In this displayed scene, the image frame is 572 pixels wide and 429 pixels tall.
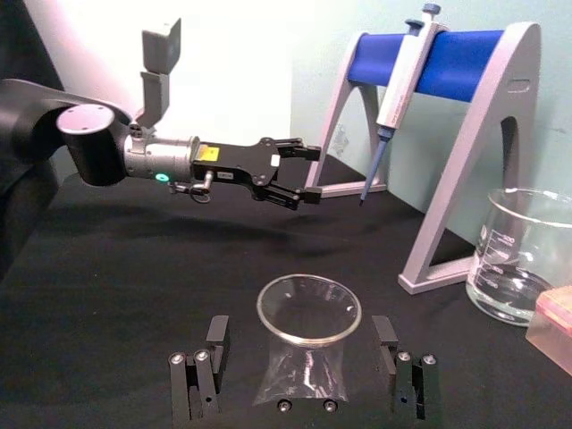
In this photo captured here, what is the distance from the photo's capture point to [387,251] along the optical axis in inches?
18.70

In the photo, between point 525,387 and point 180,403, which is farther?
point 525,387

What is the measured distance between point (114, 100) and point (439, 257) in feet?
3.053

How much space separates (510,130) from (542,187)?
0.094 meters

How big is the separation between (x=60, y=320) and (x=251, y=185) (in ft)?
0.775

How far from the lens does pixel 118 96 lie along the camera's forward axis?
976 mm

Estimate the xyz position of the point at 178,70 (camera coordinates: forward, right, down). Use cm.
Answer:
(98.4, -29.6, -40.7)

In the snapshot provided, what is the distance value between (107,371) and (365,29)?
694 millimetres

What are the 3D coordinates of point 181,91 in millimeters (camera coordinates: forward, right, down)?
(1012, -294, -356)

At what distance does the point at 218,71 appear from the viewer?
1.011 metres

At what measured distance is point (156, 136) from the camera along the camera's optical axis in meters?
0.399

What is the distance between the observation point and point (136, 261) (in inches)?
17.36

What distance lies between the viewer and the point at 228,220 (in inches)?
21.60

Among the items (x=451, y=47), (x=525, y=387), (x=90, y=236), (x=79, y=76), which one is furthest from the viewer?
(x=79, y=76)

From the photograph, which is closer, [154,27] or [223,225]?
[154,27]

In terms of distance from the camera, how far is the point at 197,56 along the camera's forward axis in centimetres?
98.1

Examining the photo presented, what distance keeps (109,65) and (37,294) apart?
0.764 metres

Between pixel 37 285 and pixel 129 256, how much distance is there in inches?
3.97

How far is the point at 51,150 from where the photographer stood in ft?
1.392

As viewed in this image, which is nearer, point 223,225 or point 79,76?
point 223,225

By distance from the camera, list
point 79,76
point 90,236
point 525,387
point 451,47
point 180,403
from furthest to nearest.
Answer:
point 79,76
point 90,236
point 451,47
point 525,387
point 180,403

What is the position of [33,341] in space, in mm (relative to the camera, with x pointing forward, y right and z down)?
(321, -230, 117)

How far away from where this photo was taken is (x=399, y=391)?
12.4 cm
